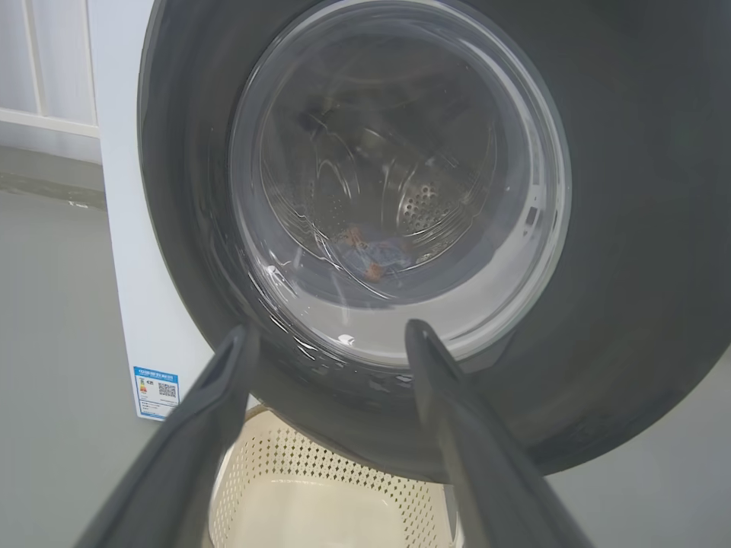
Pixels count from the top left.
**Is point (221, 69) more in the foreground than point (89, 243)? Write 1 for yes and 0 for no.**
1

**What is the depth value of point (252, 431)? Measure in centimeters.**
49.9 cm

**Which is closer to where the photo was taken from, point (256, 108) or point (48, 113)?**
point (256, 108)

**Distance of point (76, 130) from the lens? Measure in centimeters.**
100.9 cm

